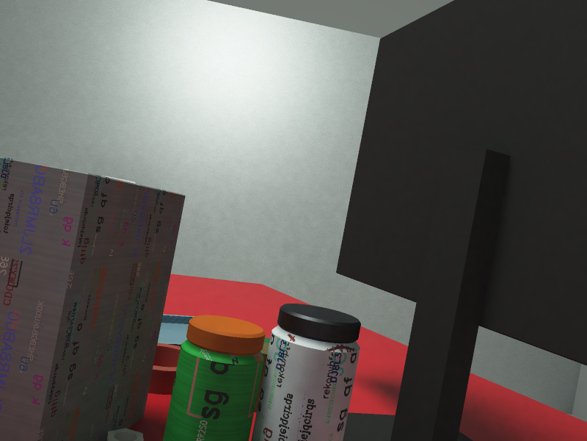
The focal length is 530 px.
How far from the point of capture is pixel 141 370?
1.454 feet

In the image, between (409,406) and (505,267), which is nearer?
(505,267)

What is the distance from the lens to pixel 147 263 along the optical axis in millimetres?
414

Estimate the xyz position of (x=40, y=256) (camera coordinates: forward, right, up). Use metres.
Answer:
(0.308, -0.147, -0.021)

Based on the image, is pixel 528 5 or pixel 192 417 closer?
pixel 192 417

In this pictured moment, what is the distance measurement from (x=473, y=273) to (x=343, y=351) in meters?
0.133

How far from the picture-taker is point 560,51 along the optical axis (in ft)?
1.333

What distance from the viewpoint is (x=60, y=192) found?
307 millimetres

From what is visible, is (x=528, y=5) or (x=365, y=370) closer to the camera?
(x=528, y=5)

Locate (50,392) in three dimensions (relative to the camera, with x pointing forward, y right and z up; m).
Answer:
(0.309, -0.142, -0.100)

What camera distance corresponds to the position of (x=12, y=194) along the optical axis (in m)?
0.311

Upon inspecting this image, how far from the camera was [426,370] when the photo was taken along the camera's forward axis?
446 millimetres

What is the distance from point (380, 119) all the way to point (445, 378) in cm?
34.3

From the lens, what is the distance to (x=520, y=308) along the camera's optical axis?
39.8cm

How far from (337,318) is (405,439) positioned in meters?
0.149

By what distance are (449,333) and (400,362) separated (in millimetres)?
467

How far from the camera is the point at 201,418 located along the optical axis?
36.0cm
